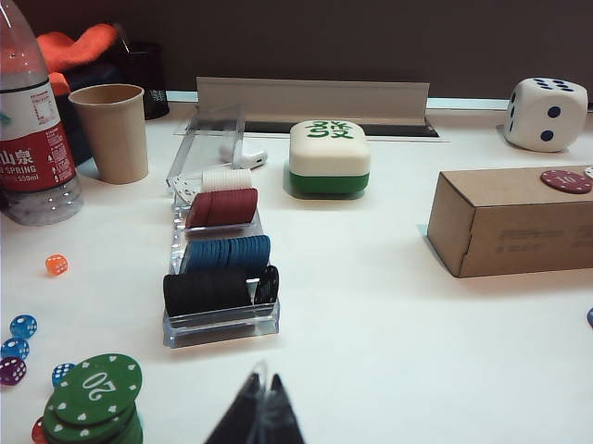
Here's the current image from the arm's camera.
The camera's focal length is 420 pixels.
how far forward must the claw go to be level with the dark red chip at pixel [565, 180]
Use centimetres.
25.7 cm ahead.
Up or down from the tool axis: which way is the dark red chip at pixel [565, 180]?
It's down in the gripper's frame.
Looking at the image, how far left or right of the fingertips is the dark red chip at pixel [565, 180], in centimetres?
22.0 cm to the right.
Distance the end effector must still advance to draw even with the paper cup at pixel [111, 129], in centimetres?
Roughly 36.1 cm ahead of the tips.
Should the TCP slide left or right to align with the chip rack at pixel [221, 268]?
Pretty sure it's left.
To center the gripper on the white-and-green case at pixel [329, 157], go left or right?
Right, judging by the image.
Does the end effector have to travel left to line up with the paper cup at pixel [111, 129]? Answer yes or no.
yes
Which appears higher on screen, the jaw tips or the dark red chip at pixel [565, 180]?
In the 2D image, the dark red chip at pixel [565, 180] appears higher than the jaw tips.
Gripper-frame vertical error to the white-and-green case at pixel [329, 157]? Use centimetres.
It's 6.8 cm down in the gripper's frame.
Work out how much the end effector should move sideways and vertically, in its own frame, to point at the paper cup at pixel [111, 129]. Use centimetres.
To line the gripper up with the paper cup at pixel [111, 129] in its own frame, it should move 19.3 cm to the left and 4.7 cm down.
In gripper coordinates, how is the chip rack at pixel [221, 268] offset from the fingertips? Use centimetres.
It's 5.0 cm to the left, 9.2 cm down and 17.8 cm forward in the gripper's frame.
